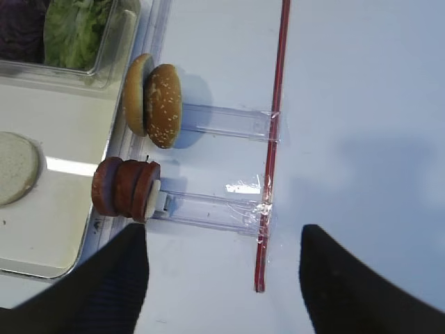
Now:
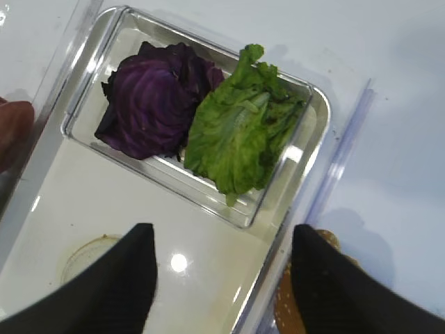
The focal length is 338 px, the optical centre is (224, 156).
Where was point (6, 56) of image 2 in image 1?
out of view
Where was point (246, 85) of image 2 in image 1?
out of view
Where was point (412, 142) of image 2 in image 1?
[201, 17]
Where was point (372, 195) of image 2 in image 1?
[185, 53]
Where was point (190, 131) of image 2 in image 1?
[43, 35]
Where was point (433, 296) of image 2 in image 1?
[239, 100]
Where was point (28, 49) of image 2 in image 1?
out of view
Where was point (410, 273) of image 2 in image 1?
[221, 91]
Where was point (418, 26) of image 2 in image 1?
out of view
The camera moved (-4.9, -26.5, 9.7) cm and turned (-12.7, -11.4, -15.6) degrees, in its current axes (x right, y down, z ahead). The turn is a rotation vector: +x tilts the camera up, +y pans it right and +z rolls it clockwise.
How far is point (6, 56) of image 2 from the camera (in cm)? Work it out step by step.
In image 1: out of view, so can't triangulate
Depth by eye ≈ 38.6 cm
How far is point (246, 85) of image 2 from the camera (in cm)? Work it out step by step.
In image 1: out of view, so can't triangulate
Depth by eye ≈ 28.8 cm
